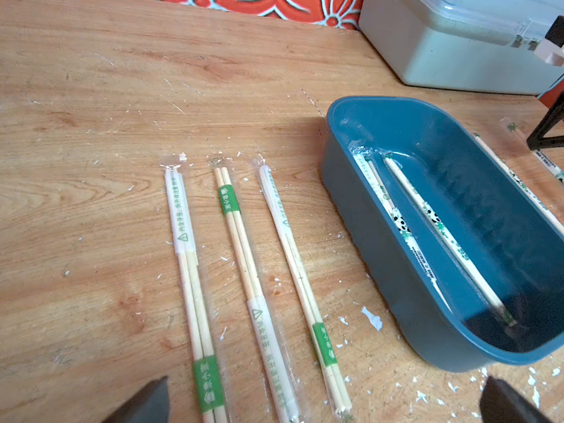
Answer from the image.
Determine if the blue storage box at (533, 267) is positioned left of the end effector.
no
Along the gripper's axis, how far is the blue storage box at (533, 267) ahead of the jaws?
17.0 cm
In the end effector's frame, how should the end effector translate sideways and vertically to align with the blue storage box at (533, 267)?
right: 19.1 cm / down: 7.6 cm
